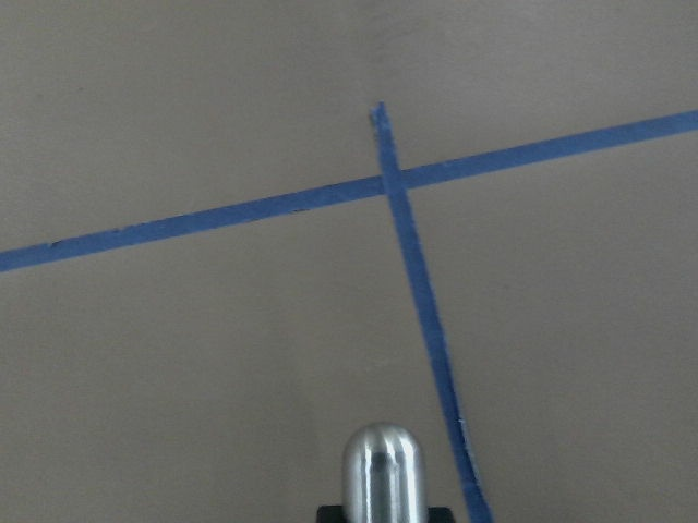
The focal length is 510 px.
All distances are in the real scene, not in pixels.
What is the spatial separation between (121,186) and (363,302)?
0.428ft

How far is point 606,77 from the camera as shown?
24.9cm

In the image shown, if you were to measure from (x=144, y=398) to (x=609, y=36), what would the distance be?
284mm

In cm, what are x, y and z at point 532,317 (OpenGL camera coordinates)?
(8.2, -2.4, -22.8)

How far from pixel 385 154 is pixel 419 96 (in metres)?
0.035

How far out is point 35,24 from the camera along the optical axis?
0.873 ft

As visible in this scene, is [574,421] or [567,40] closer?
[574,421]

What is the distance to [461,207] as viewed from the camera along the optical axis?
0.785 feet

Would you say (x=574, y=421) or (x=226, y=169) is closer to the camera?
(x=574, y=421)

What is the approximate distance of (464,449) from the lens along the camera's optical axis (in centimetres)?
21.8

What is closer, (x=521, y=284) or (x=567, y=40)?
(x=521, y=284)

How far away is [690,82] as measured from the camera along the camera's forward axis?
248 millimetres

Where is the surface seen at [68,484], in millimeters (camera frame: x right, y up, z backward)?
(-123, -96, -221)

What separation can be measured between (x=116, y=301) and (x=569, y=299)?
0.208m

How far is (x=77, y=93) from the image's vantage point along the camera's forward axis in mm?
257

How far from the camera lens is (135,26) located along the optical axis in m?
0.264

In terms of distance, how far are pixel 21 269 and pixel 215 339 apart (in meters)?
0.100

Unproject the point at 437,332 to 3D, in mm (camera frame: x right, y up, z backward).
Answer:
(40, -31, -228)

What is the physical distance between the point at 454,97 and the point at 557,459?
173 mm

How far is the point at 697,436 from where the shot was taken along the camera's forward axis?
216 mm

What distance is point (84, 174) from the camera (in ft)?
0.816
